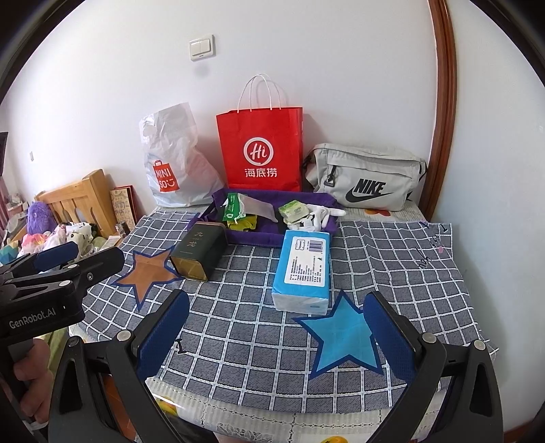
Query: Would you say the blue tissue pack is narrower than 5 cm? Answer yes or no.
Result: No.
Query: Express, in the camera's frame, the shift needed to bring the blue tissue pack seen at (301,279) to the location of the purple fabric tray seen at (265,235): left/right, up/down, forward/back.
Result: Left by 6 cm, up by 7 cm and forward by 13 cm.
